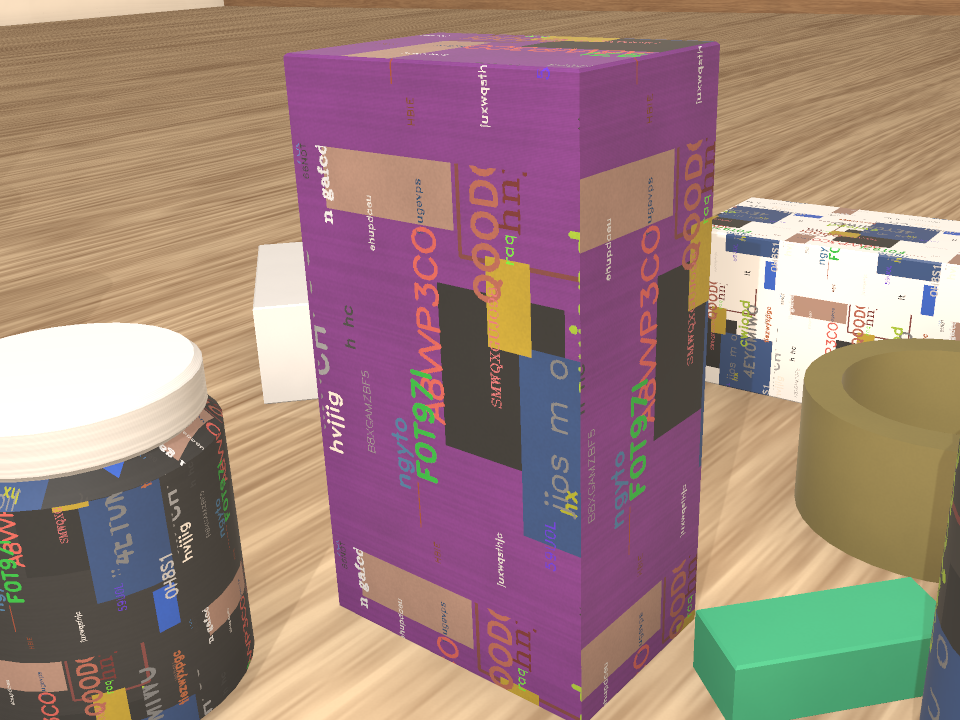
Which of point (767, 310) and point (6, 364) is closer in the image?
point (6, 364)

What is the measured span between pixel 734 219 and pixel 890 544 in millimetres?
195

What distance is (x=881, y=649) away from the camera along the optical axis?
0.287m

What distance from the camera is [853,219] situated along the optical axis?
0.492 meters

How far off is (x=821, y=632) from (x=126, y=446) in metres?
0.191

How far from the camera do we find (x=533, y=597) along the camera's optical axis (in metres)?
0.286

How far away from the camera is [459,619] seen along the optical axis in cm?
31.0

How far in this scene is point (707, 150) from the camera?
27.6cm

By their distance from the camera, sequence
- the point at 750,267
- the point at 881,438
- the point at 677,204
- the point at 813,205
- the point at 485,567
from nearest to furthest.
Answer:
1. the point at 677,204
2. the point at 485,567
3. the point at 881,438
4. the point at 750,267
5. the point at 813,205

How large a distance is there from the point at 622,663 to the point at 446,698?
0.168 feet

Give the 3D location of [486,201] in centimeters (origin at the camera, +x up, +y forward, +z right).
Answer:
(3.8, 25.4, 0.2)

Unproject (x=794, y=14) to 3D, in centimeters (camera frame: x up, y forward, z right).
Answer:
(82.7, 254.4, 75.2)

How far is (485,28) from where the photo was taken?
2.503 m

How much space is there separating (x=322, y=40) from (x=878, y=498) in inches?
86.85

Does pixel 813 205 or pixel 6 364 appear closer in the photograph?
pixel 6 364

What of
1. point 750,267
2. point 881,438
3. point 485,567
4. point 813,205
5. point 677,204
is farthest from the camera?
point 813,205

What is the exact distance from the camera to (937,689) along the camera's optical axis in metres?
0.223

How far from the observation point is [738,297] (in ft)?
1.588

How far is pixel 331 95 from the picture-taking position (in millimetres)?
277

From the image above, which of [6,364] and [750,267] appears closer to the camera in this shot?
[6,364]

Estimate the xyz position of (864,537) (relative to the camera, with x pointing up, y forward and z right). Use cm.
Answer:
(-6.0, 35.9, 13.0)

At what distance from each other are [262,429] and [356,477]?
169 millimetres

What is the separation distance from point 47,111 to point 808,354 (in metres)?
1.289
